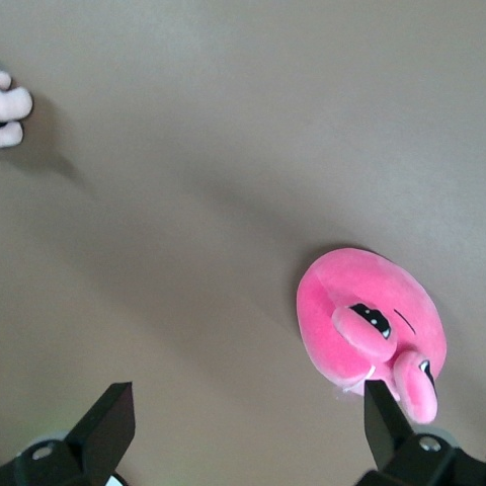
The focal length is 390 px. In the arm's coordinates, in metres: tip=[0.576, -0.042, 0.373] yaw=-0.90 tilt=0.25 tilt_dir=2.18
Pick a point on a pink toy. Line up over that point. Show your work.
Pink toy: at (369, 315)
Going straight down, the gripper lands at: (325, 271)
Offset right in the image ~ 0.049 m
Offset up in the image ~ -0.026 m
Image right, in the arm's axes = (cos(yaw), sin(yaw)) = (cos(-0.90), sin(-0.90)) = (0.622, -0.783)
Image up, in the arm's axes = (-sin(yaw), cos(yaw)) = (0.783, 0.622)
Move = offset right * image right + offset up * image up = 0.049 * (0.622, -0.783) + (-0.026) * (0.783, 0.622) = (0.010, -0.055) m
Target = tip + move = (0.576, -0.042) + (0.010, -0.055) = (0.586, -0.097) m
Distance to move = sqrt(0.010**2 + (-0.055)**2) = 0.056 m
Lined up before the move (within 0.02 m)? 0.056 >= 0.02, so no
